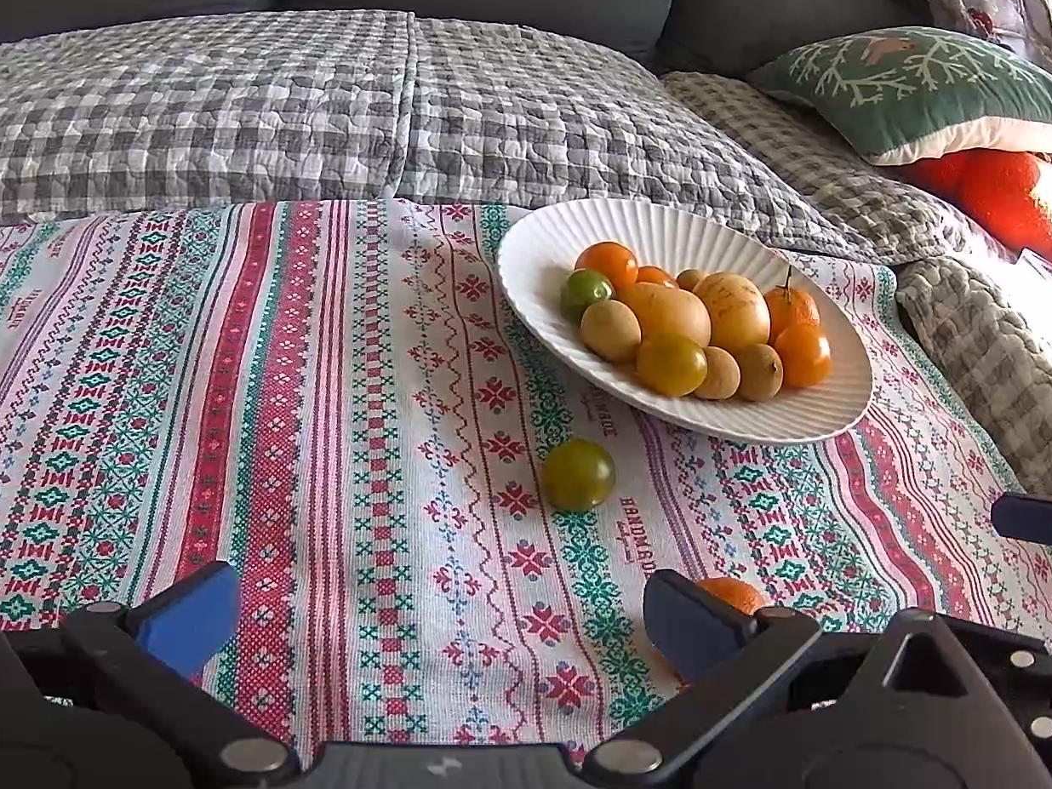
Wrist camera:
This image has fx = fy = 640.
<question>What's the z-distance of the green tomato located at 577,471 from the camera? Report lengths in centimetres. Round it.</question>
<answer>24 centimetres.</answer>
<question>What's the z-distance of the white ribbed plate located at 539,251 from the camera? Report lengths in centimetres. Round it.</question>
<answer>33 centimetres.</answer>
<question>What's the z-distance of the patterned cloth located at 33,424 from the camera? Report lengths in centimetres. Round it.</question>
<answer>24 centimetres.</answer>
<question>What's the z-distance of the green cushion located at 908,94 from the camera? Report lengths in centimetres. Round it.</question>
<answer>44 centimetres.</answer>
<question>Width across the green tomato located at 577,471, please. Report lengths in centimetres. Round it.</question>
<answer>3 centimetres.</answer>
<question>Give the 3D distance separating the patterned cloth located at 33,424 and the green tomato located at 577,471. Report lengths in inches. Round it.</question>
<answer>9 inches.</answer>
